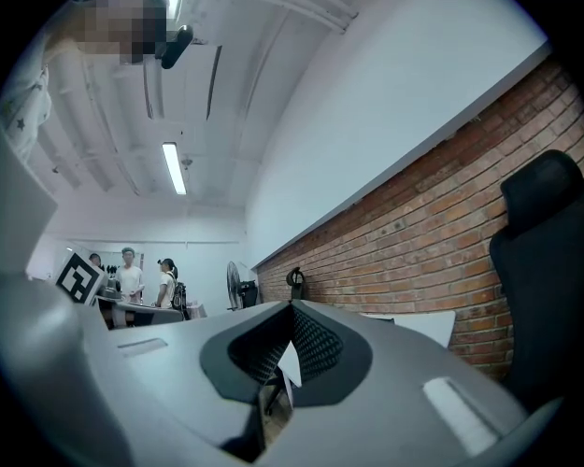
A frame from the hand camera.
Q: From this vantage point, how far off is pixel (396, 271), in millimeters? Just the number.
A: 599
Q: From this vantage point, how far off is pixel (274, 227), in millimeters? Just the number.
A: 1679
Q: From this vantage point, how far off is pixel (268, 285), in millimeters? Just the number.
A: 2309
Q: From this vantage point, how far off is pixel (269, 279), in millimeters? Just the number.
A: 2263
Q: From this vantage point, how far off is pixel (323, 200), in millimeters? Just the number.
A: 902
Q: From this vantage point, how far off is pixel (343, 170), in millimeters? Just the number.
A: 741
